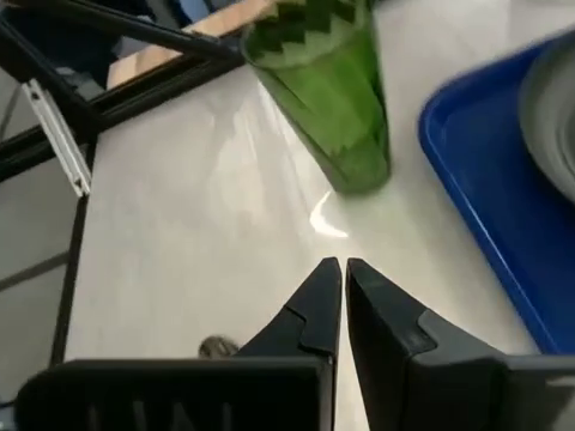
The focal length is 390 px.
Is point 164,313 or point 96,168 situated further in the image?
point 96,168

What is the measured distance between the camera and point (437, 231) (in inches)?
12.36

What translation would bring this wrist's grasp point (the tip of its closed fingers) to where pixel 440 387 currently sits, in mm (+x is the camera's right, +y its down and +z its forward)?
(2, 4, -59)

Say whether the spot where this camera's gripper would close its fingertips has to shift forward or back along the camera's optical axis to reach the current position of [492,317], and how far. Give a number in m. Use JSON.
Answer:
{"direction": "forward", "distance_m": 0.153}

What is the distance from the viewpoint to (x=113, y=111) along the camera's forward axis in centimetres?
63.5

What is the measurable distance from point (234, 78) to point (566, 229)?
0.466 metres

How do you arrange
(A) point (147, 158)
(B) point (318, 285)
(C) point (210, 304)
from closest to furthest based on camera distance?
1. (B) point (318, 285)
2. (C) point (210, 304)
3. (A) point (147, 158)

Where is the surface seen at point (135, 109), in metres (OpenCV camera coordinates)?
(-0.237, -0.167, 0.626)

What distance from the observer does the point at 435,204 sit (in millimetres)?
329

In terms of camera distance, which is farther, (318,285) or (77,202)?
(77,202)

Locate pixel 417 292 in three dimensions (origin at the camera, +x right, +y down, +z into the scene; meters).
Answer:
(0.101, 0.060, 0.294)

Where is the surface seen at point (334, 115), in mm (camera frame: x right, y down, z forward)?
(35, -73, 282)

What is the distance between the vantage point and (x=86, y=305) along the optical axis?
43.9 cm

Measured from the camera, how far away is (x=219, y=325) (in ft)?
1.157

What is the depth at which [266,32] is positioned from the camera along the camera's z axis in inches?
10.65

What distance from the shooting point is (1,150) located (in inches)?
28.02

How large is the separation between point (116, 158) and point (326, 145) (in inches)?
15.39

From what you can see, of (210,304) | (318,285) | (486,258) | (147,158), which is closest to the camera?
(318,285)

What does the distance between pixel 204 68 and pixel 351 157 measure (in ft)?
1.210

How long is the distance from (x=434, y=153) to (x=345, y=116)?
98 millimetres

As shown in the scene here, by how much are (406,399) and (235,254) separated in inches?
13.34

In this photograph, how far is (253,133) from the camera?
48.5 centimetres

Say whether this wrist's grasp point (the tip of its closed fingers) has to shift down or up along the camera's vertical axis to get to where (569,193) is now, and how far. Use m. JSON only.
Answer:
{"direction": "up", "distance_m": 0.034}

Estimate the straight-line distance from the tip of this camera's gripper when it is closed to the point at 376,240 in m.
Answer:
0.234

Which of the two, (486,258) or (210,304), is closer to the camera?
(486,258)

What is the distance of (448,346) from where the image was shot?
6.0 cm

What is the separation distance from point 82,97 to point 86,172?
0.426ft
